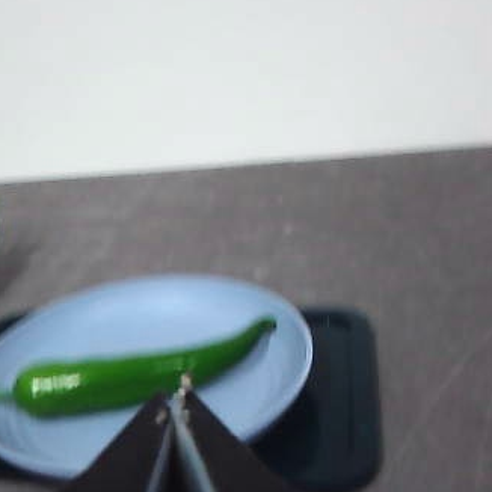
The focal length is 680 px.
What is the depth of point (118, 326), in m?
0.46
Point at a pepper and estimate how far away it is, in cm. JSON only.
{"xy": [86, 385], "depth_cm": 37.9}
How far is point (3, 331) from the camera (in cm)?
49.7
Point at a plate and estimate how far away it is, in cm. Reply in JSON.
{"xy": [156, 313], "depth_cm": 47.1}
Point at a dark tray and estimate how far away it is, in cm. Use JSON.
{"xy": [320, 445], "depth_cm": 34.7}
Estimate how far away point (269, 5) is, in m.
0.69
